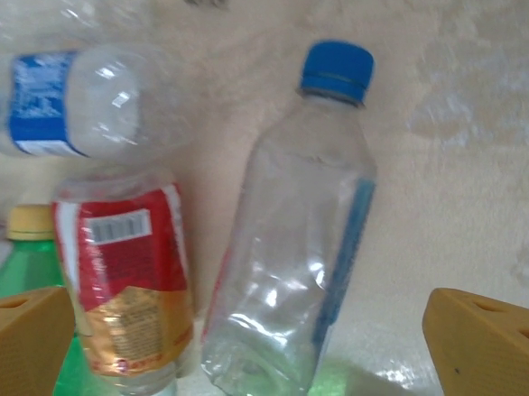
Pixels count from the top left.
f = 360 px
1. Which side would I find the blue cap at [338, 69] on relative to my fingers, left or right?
Right.
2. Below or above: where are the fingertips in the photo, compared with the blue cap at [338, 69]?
Below.
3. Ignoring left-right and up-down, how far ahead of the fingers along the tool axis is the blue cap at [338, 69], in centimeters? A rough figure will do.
9 cm.
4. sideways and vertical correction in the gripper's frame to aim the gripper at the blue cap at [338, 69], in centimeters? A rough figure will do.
Right 4 cm and up 5 cm.
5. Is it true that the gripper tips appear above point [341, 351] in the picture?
Yes.
